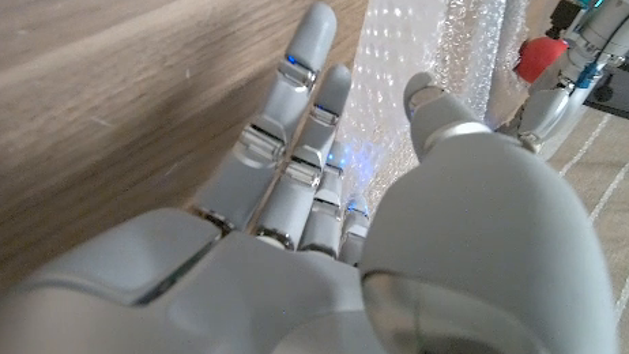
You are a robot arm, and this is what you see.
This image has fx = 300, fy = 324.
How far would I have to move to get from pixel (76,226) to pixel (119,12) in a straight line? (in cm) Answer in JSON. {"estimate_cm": 8.8}
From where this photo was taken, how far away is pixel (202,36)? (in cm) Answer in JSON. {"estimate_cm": 15.4}
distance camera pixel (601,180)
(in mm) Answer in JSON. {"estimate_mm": 684}
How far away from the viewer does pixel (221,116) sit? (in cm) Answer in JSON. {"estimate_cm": 17.5}
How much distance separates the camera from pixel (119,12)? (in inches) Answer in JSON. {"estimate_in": 5.2}
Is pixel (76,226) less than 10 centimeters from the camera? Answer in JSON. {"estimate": false}
